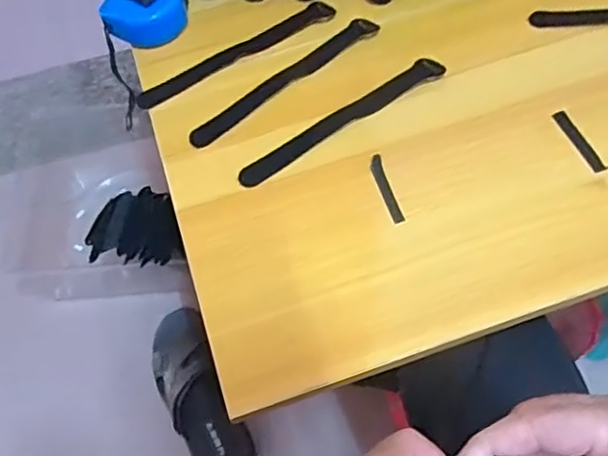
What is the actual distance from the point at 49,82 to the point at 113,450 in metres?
0.722

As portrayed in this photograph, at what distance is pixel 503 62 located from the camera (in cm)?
53.0

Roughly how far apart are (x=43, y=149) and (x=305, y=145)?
32.79 inches

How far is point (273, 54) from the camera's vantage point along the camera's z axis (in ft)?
1.836

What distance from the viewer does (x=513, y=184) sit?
1.578ft

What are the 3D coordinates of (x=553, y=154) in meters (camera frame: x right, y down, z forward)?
(0.192, -0.057, 0.485)

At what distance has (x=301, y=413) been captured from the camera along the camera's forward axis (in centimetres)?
88.5

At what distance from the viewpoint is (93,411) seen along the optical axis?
934 mm

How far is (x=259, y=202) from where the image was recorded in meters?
0.472

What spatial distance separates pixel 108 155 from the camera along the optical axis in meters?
1.152

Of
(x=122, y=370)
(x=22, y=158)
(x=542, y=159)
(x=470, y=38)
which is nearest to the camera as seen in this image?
(x=542, y=159)

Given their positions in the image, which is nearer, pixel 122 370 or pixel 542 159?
pixel 542 159

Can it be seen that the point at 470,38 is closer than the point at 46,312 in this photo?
Yes

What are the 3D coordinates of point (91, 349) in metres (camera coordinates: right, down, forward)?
(-0.329, 0.188, 0.975)

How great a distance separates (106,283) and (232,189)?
606mm

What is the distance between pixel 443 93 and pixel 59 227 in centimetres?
78.6

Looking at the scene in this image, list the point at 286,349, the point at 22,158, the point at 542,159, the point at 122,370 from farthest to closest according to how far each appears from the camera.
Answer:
the point at 22,158 > the point at 122,370 > the point at 542,159 > the point at 286,349

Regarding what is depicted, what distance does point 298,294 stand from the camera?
443 millimetres

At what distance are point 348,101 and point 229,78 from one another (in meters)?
0.108

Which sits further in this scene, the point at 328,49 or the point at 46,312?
the point at 46,312

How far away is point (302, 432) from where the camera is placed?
882 millimetres

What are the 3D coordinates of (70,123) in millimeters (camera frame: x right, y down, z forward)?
(-446, -199, 1202)

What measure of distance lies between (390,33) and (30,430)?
30.16 inches
